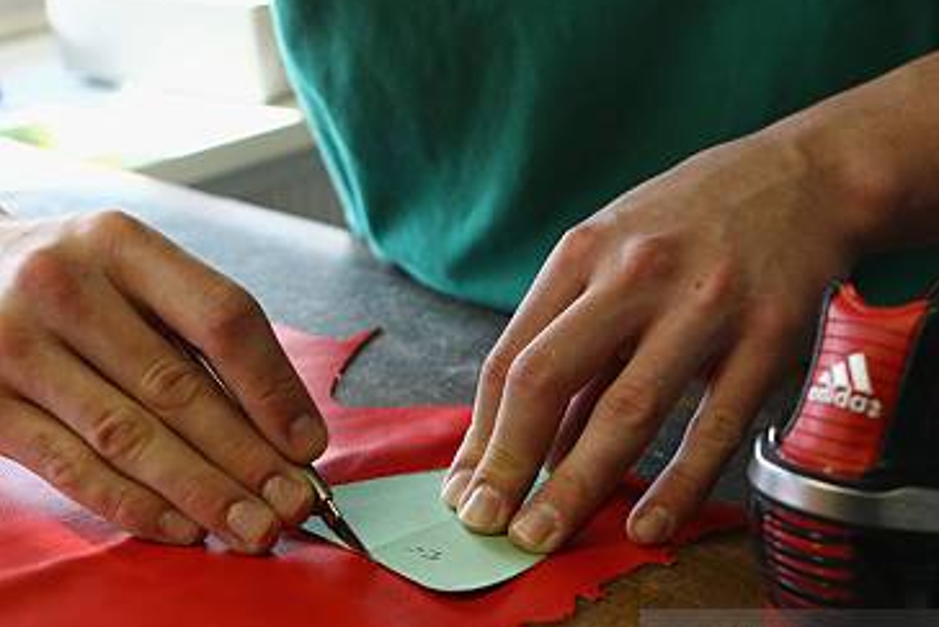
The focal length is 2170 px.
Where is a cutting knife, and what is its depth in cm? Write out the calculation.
Position in the image: (308, 470)
Opposite edges: (171, 331), (370, 556)
Apparent size = √((370 − 171)² + (556 − 331)²) = 300 px
Physical size ≈ 13.0 cm
Depth = focal length × physical size ÷ apparent size = 2170 × 13.0 ÷ 300 = 94.0 cm
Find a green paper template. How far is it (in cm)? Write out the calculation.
Position in the image: (421, 535)
Opposite edges: (334, 496), (519, 574)
Apparent size = √((519 − 334)² + (574 − 496)²) = 201 px
Physical size ≈ 8.7 cm
Depth = focal length × physical size ÷ apparent size = 2170 × 8.7 ÷ 201 = 93.9 cm
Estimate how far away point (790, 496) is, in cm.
78.9
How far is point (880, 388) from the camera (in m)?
0.771
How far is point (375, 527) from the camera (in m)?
0.948
